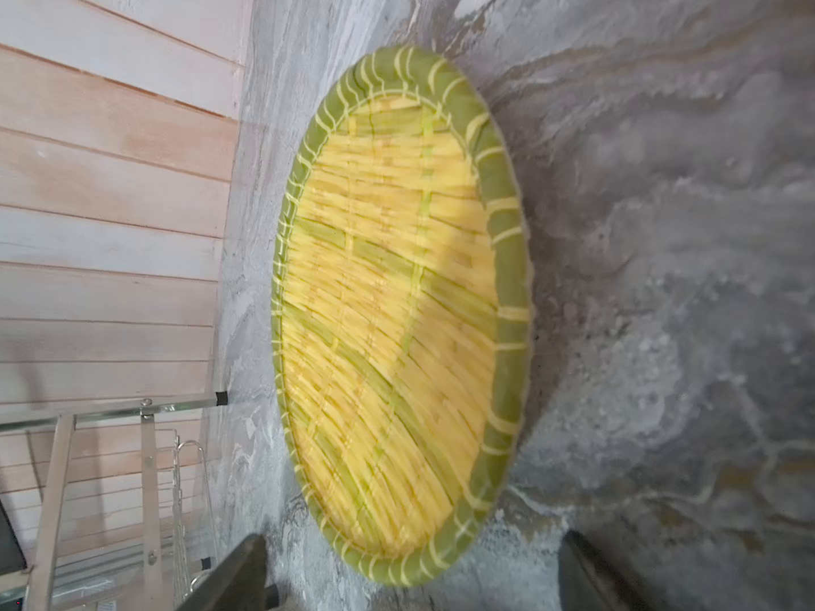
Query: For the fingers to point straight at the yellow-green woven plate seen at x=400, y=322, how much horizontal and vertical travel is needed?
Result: Left 0.2 cm, up 2.6 cm
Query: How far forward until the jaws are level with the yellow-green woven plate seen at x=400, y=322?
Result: 7.2 cm
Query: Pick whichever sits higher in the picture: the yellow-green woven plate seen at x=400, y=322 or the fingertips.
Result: The yellow-green woven plate seen at x=400, y=322
